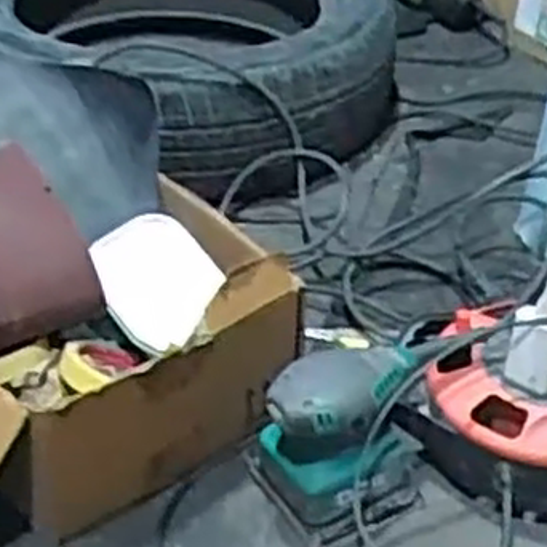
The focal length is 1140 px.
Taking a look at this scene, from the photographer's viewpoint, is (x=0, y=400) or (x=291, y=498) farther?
(x=291, y=498)

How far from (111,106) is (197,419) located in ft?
1.085

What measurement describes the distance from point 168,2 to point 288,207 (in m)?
0.458

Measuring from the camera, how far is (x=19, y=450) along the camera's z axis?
80.8cm

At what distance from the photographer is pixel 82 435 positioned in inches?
32.48

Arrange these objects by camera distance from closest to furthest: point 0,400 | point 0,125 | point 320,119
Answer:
point 0,400 → point 0,125 → point 320,119

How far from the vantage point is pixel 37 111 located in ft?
3.565

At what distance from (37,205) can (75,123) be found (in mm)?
194

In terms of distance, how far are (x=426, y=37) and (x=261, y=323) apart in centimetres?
82.6

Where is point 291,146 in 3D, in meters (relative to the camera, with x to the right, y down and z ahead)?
(0.020, -0.135, 1.232)

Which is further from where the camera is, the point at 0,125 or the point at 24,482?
the point at 0,125

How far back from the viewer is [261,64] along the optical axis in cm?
119.7

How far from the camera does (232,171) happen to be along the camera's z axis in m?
1.238

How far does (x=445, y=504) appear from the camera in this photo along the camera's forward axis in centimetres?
90.7

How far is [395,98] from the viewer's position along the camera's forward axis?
1.455 meters

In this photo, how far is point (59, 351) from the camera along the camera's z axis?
35.23 inches

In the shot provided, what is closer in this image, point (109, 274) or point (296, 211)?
point (109, 274)

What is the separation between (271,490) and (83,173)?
360 millimetres

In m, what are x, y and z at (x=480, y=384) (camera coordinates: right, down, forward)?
(0.165, 0.088, 0.891)

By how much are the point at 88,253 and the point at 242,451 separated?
201 millimetres

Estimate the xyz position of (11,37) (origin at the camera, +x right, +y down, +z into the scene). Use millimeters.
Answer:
(-267, -241, 1225)

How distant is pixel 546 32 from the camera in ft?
5.061

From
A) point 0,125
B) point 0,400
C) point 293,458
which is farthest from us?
point 0,125
